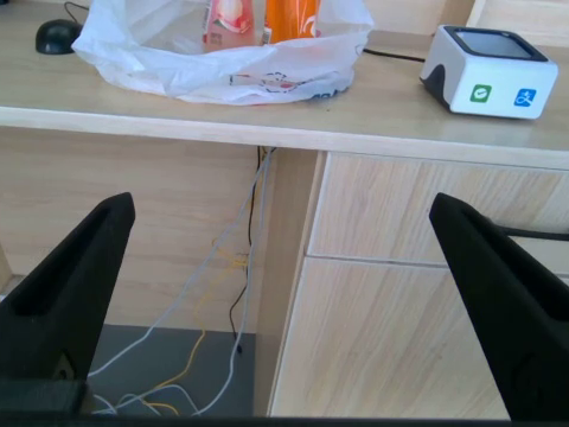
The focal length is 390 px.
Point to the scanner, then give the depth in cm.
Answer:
[488, 85], 42.1 cm

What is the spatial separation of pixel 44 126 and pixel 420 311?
485 mm

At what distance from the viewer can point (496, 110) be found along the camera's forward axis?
43.3 centimetres

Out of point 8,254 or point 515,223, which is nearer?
point 515,223

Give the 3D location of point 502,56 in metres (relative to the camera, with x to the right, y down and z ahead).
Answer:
(0.225, -0.162, 0.423)

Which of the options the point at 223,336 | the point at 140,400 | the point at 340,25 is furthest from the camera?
the point at 223,336

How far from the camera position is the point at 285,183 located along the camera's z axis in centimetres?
66.0

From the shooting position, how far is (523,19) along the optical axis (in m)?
0.80

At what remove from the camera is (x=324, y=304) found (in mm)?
510

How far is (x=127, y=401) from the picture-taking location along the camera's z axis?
1.09m

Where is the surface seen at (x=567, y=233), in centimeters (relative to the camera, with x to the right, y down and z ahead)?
(31.2, 2.2, 45.2)

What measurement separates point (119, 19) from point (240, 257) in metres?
0.82

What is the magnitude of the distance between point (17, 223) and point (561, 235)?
118.7cm

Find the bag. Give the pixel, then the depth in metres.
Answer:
(174, 59), 0.310 metres

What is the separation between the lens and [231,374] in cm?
117.6

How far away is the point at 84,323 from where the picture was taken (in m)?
0.09

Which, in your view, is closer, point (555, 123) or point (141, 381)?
point (555, 123)

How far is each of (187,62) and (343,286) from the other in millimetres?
316

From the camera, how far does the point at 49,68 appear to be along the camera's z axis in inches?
17.16
